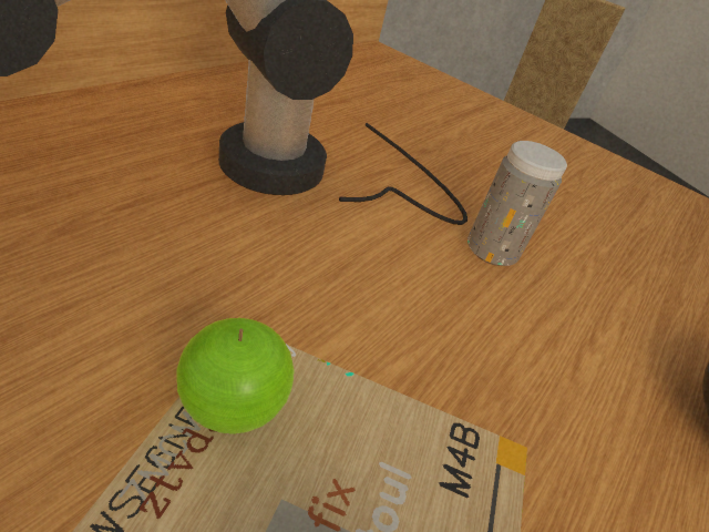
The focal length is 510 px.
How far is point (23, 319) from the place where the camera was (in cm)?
41.6

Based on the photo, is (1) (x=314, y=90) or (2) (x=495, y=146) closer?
(1) (x=314, y=90)

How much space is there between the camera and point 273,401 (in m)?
0.35

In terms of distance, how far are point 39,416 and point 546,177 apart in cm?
50.1

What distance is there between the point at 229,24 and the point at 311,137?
6.78 inches

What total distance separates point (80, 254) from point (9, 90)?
335 mm

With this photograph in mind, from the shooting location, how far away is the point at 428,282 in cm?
56.4

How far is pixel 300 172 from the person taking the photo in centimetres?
61.9

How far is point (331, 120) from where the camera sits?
827mm

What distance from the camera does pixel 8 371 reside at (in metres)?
0.38

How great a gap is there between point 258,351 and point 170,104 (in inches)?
21.28

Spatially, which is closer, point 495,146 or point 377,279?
point 377,279

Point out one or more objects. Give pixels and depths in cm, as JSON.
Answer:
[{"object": "jar", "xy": [516, 202], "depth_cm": 55.4}]

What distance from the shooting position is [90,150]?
61.8 centimetres

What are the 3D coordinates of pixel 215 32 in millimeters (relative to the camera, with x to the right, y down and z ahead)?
(-234, -392, 854)

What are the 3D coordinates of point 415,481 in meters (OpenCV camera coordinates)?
(0.046, 0.162, 0.381)

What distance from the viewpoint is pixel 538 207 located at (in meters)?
0.56
